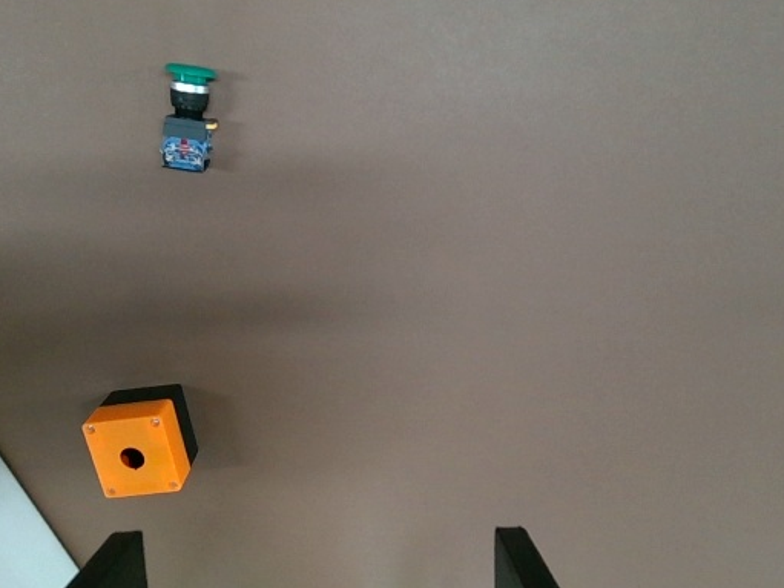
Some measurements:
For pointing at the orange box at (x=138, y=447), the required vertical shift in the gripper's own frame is down.
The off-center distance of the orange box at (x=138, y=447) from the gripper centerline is 18.0 cm left.
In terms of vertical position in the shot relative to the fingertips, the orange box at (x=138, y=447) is further up.
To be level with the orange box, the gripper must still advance 35.0 cm.
